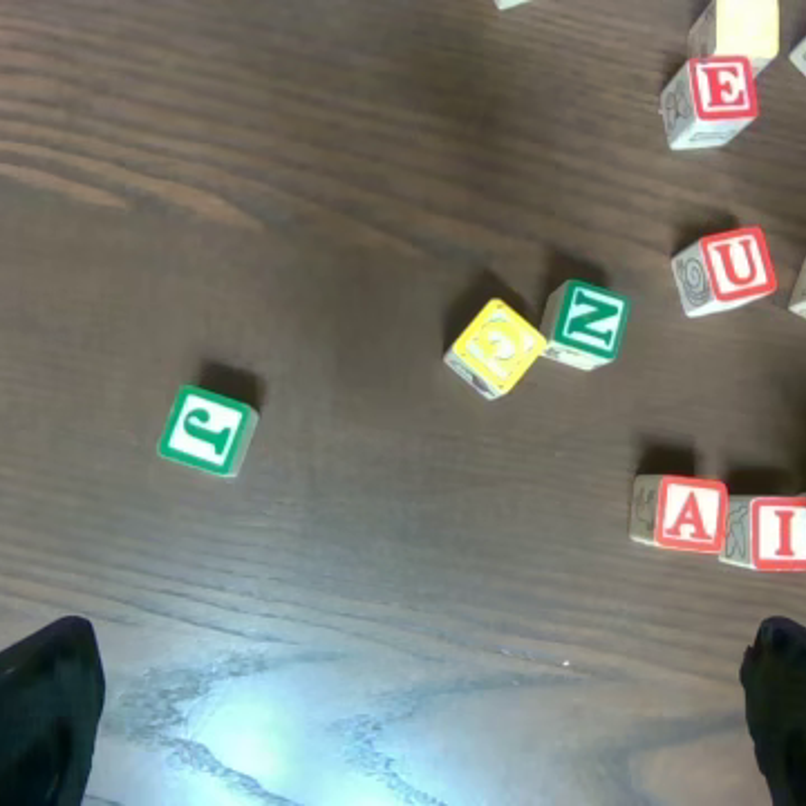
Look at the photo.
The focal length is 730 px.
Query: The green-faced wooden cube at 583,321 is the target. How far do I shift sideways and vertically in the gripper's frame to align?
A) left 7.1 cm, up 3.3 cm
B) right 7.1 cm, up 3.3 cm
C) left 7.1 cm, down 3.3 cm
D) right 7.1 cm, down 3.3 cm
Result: D
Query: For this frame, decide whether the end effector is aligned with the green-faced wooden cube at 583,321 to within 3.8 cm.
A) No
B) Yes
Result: A
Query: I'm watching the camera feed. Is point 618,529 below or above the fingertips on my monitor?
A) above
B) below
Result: A
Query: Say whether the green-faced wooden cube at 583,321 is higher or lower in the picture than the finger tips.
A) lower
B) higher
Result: B
